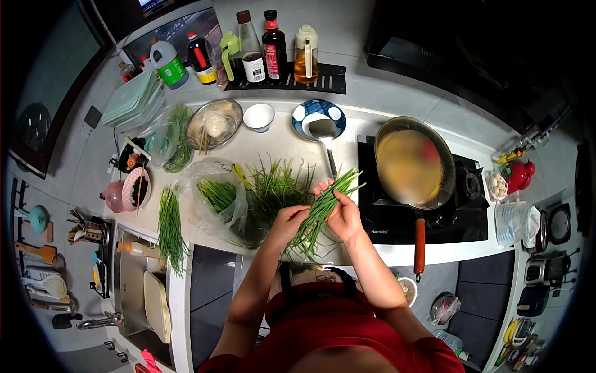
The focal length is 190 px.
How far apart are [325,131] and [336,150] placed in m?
0.119

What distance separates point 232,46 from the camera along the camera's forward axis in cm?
41.9

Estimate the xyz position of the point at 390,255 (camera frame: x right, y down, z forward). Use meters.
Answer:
(0.327, 0.237, 0.591)

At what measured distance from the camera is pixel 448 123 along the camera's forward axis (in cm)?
69.0

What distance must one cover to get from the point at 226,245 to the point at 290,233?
35.7 centimetres

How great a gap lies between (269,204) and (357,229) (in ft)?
1.083

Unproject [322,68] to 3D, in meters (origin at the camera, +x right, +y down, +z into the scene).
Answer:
(0.083, -0.398, 0.548)

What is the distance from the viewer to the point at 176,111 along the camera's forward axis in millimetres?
707

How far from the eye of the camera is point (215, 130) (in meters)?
0.729

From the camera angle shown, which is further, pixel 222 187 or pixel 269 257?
pixel 222 187

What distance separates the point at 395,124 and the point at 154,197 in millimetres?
1021

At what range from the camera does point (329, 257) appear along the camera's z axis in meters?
0.614

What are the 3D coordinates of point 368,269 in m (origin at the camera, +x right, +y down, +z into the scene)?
(0.150, 0.175, 0.363)

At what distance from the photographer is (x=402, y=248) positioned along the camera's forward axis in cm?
59.4

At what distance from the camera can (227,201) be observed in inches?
24.89

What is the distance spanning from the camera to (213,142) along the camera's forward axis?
30.01 inches

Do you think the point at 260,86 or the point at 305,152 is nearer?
the point at 260,86

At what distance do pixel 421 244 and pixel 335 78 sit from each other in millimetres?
576

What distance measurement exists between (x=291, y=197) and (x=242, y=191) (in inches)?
6.87

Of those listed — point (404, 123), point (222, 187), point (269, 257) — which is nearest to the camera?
point (269, 257)

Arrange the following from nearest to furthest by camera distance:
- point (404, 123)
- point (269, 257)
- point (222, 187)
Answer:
point (269, 257) → point (404, 123) → point (222, 187)

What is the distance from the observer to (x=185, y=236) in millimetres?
627
